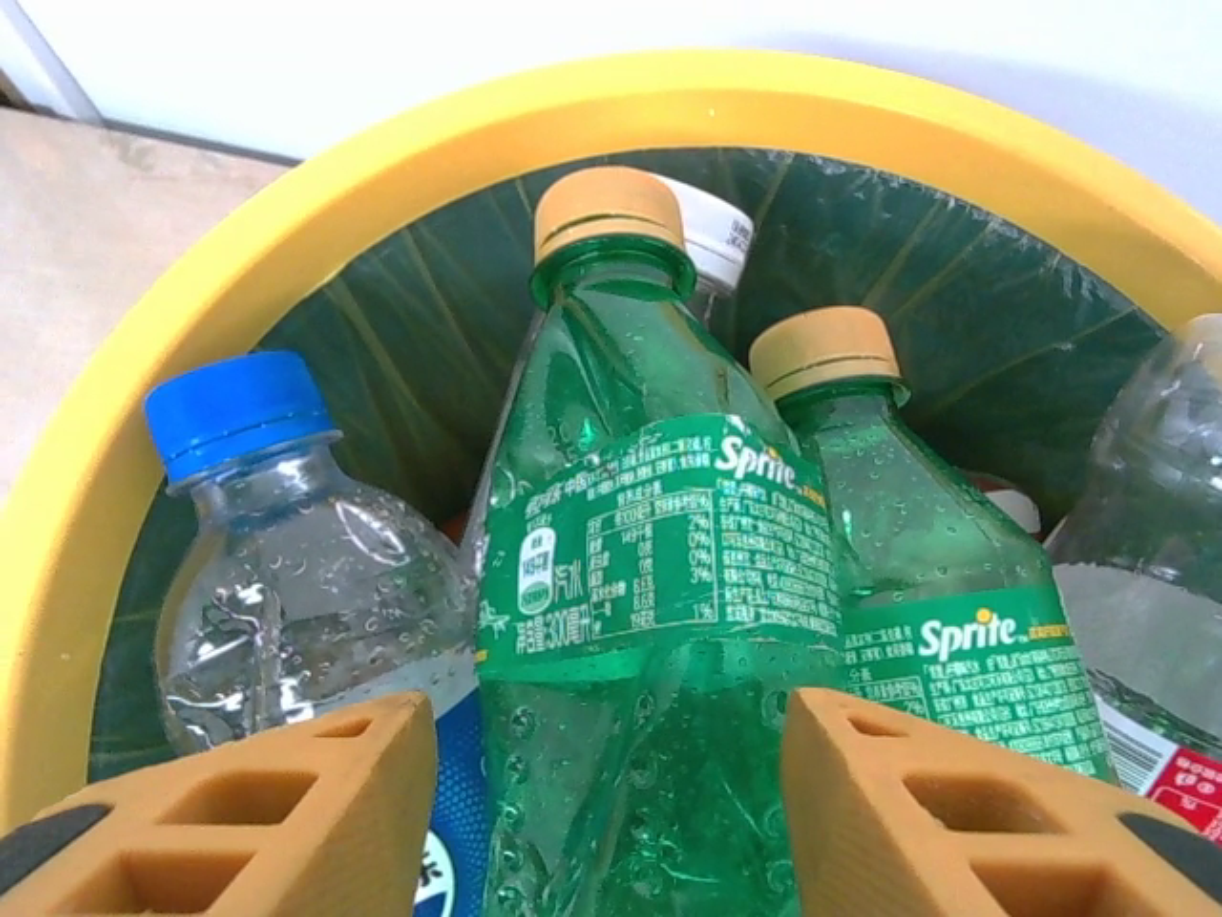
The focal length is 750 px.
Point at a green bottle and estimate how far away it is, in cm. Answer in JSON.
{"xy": [659, 600], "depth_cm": 9.9}
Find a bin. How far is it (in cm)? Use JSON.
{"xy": [1024, 266], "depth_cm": 19.0}
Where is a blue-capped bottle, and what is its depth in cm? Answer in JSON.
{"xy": [316, 602], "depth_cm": 12.6}
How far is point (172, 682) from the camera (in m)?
0.123
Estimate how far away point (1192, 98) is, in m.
0.365
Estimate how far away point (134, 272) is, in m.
0.514
